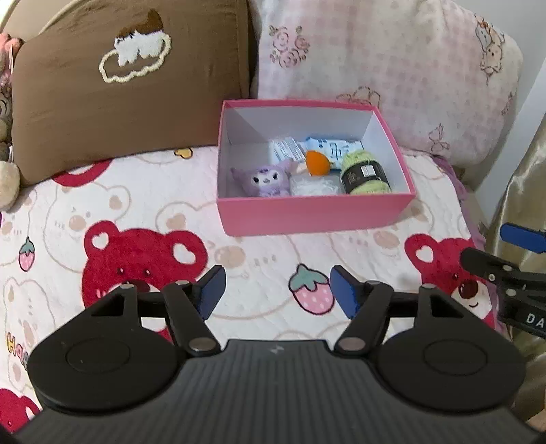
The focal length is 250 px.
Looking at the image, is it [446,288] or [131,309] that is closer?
[131,309]

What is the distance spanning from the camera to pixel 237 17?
0.319 m

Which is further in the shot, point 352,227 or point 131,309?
point 352,227

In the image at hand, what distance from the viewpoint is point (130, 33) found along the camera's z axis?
0.975 feet

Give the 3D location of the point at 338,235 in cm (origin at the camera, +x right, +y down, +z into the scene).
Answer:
(10.3, 3.7, 41.0)

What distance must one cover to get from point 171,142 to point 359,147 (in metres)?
0.376

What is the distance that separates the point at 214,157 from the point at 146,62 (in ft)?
0.736

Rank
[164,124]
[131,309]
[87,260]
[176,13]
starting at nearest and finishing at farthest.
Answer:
1. [131,309]
2. [176,13]
3. [87,260]
4. [164,124]

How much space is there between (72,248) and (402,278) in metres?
0.585

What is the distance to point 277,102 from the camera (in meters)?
0.411

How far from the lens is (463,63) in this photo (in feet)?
1.071

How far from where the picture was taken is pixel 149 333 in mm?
60

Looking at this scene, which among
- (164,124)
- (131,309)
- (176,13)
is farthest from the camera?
(164,124)

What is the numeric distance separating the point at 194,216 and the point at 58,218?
31.3cm

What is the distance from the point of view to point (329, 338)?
0.324 metres

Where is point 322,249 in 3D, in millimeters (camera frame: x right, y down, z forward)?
(75, 58, 396)

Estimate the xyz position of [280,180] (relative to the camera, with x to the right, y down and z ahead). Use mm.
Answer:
(9, -52, 410)

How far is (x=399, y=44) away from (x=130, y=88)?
47.5 centimetres

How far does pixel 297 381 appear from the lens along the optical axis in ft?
0.158

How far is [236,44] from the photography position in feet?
1.152

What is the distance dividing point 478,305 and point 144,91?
71.0 cm

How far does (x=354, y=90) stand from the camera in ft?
1.346

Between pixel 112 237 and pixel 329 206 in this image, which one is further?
pixel 112 237
